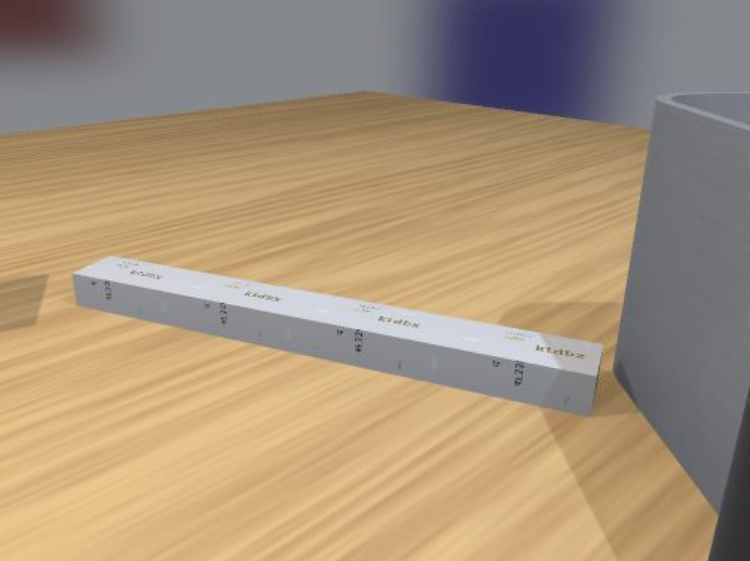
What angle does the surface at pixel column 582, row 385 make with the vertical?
0 deg
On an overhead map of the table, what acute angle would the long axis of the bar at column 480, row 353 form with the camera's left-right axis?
21 deg
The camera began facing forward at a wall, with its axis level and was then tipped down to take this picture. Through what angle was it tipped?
22 deg
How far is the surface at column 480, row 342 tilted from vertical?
90 deg
